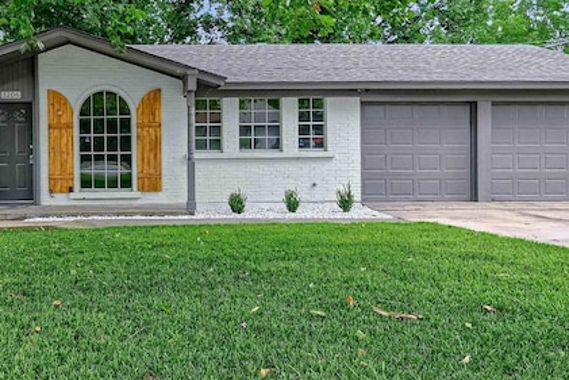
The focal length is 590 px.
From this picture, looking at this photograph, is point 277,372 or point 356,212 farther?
point 356,212

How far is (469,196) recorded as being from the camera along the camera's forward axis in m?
13.9

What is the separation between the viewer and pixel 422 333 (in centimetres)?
445

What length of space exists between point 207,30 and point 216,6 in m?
1.04

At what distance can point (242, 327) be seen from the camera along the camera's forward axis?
437cm

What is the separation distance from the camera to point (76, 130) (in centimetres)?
1088

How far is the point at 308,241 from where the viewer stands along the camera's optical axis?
809 centimetres

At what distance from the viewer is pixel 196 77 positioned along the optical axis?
10.7 meters

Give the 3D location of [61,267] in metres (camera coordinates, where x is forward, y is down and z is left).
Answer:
(6.05, 0.83, 2.39)

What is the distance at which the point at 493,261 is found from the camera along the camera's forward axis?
6999 mm

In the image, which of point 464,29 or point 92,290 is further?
point 464,29

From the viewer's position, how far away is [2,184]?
11081mm

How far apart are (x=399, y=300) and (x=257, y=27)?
715 inches

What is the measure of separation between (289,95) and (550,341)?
28.2 ft

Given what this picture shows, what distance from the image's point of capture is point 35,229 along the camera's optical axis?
857cm

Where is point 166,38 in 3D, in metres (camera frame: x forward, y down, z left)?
(21.70, -5.73, 4.51)

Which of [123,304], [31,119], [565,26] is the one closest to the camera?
[123,304]

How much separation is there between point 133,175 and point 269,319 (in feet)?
24.4

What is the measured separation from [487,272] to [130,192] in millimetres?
7032

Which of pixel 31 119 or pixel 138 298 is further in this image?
pixel 31 119

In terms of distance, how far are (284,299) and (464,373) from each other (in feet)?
5.77

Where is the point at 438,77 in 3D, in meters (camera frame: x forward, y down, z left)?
(13.28, -2.40, -3.08)

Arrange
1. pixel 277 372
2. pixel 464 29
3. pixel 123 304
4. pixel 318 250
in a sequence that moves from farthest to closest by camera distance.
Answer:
pixel 464 29
pixel 318 250
pixel 123 304
pixel 277 372
